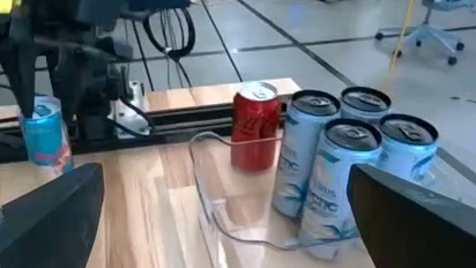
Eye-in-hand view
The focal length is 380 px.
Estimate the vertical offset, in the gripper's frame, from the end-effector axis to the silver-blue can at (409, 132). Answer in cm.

Move the gripper 8.7 cm down.

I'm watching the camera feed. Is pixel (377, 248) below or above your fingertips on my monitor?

In the 2D image, pixel (377, 248) is below the fingertips.

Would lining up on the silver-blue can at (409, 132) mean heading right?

Yes.

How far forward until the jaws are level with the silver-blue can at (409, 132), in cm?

About 23.9 cm along the axis.

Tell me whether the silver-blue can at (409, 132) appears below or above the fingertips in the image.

The silver-blue can at (409, 132) appears above the fingertips in the image.

